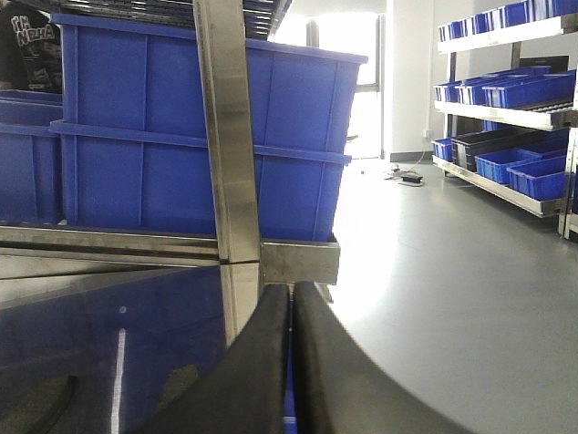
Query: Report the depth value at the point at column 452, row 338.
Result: 208.1 centimetres
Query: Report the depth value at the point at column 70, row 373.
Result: 42.4 centimetres
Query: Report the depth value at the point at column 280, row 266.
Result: 73.9 centimetres
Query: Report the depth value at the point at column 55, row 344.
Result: 47.6 centimetres
